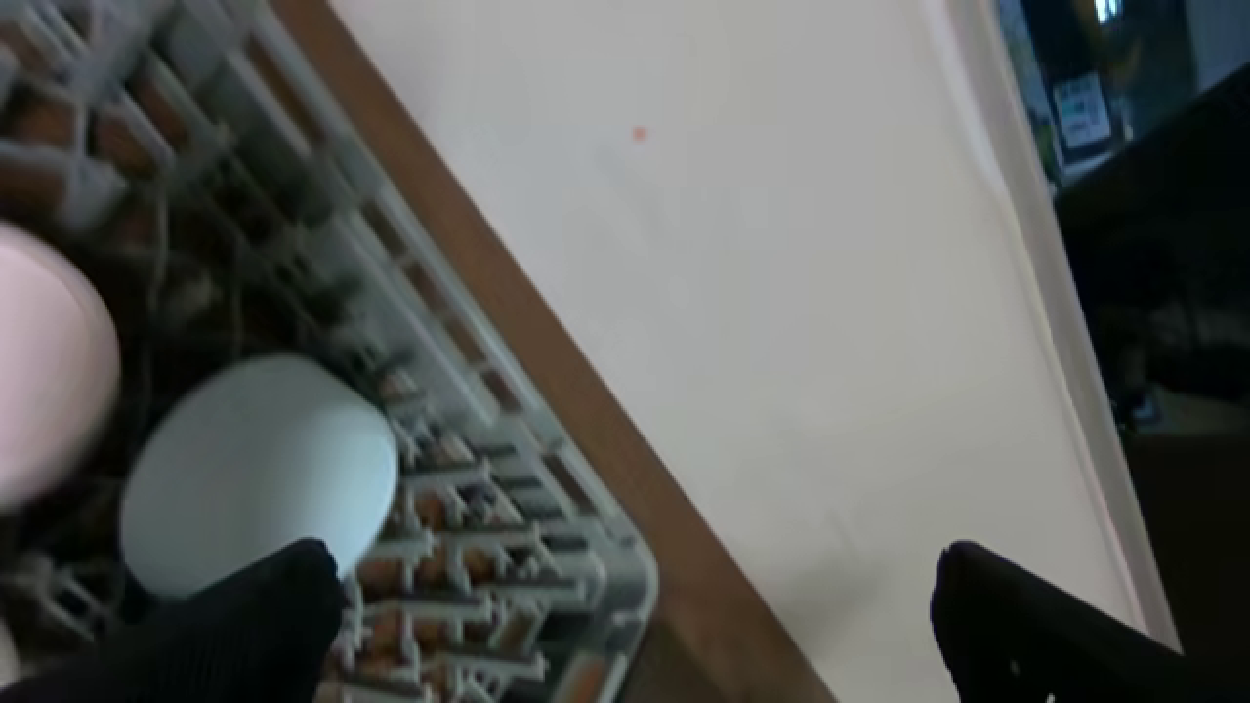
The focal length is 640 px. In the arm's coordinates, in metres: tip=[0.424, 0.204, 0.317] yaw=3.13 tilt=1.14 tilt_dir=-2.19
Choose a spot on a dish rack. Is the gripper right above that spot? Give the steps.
Dish rack: at (192, 172)
Going straight down, the gripper lands at: (70, 592)
Error right in the picture ≈ -0.014 m, ignoring height (the point only appears right of the landing spot because of the viewpoint)
Error up in the picture ≈ 0.197 m
Picture right, in the arm's axes = (cos(yaw), sin(yaw)) = (cos(3.13), sin(3.13)) = (-1.000, 0.012)
Picture up, in the arm's axes = (-sin(yaw), cos(yaw)) = (-0.012, -1.000)
Move = error right × picture right + error up × picture up = -0.014 × (-1.000, 0.012) + 0.197 × (-0.012, -1.000) = (0.012, -0.197) m
New position = tip + move = (0.424, 0.204) + (0.012, -0.197) = (0.436, 0.007) m
Length of the move = √(0.012² + (-0.197)²) = 0.197 m
Lined up (within 0.02 m)? 0.197 ≥ 0.02, so no
